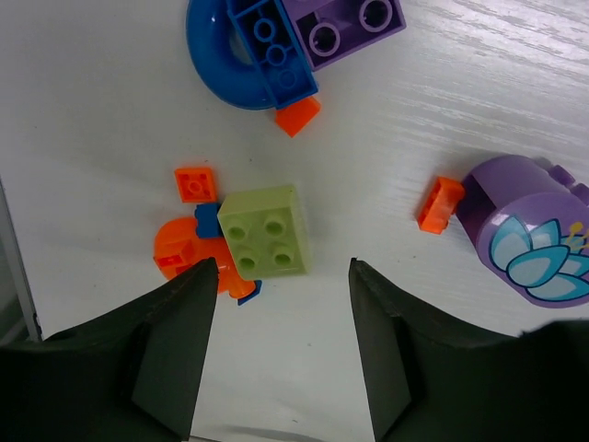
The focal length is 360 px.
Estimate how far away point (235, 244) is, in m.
0.15
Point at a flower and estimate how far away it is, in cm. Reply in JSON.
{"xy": [543, 261], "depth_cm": 13.2}
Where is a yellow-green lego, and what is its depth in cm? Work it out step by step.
Pixel: (262, 225)
Endpoints: (256, 190), (270, 276)
Size in the image = √((270 − 256)² + (276 − 190)²) = 87 px
Actual size ≈ 3.9 cm
Distance from the camera = focal length × actual size ÷ size in the image = 360 × 3.9 ÷ 87 = 16.1 cm
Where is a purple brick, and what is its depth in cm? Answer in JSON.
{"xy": [332, 28], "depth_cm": 10.5}
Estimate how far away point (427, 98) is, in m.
0.14
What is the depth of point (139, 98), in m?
0.14
